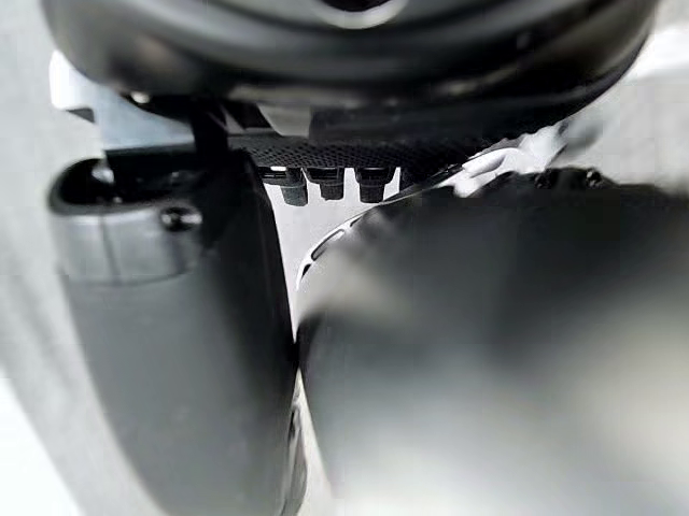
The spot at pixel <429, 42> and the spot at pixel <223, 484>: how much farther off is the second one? 2.4 cm.
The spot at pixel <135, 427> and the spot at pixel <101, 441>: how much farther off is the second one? 99.0 cm.
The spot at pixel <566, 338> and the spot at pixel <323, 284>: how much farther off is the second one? 2.9 cm.
